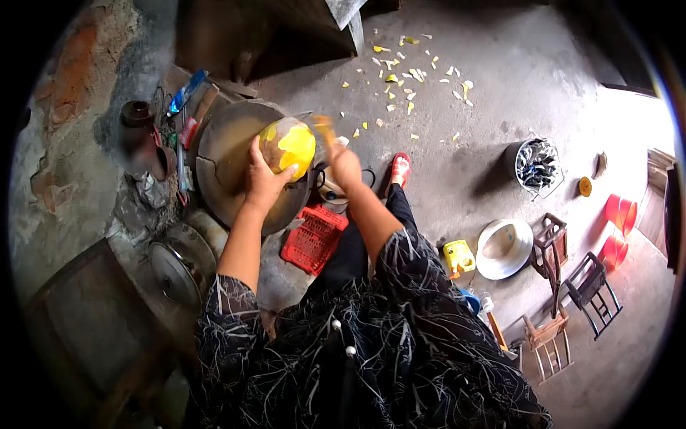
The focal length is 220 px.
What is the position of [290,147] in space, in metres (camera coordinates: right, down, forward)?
(-0.099, -0.129, 0.376)

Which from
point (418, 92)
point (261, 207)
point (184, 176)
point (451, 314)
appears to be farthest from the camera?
point (418, 92)

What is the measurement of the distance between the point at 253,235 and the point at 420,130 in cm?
97.3

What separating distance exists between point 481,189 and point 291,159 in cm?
110.4

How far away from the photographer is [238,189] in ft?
1.70

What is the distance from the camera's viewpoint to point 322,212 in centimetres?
121.8

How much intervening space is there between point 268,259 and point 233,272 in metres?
0.99

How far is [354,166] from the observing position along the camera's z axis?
427 millimetres

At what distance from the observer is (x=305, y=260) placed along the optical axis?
1.39 meters

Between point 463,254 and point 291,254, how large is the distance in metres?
1.00

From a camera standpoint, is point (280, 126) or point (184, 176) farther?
point (184, 176)

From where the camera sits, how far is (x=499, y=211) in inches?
42.90

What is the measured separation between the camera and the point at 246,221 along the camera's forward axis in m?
0.34

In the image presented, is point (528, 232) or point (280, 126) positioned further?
point (528, 232)

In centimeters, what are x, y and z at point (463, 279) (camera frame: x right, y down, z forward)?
(79.3, 40.7, 128.7)

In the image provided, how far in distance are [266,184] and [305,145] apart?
4.24 inches

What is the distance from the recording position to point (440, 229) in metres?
1.20

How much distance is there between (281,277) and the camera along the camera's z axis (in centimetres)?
117.0

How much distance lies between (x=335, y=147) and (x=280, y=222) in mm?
226

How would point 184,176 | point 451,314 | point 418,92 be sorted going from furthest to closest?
point 418,92 → point 184,176 → point 451,314

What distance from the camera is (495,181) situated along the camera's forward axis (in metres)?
1.03

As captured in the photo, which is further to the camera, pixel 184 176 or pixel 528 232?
pixel 528 232

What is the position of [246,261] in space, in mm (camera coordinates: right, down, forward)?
(-155, 68, 318)
